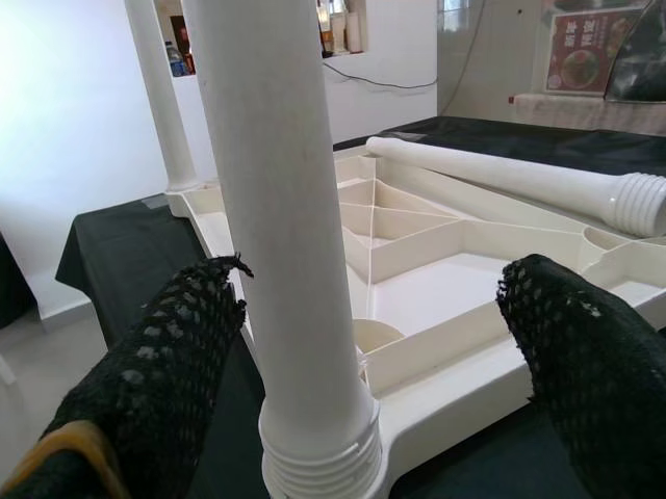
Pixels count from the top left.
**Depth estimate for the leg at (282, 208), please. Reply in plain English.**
11.4 cm from the camera.

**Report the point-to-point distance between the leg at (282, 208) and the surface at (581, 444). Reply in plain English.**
Somewhere around 8.3 cm.

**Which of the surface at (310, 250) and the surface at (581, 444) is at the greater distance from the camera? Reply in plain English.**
I'd go with the surface at (310, 250).

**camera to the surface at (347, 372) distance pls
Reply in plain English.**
Approximately 13.9 cm.

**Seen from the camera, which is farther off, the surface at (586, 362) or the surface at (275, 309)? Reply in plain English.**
Farther: the surface at (275, 309)

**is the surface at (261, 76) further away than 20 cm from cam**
no

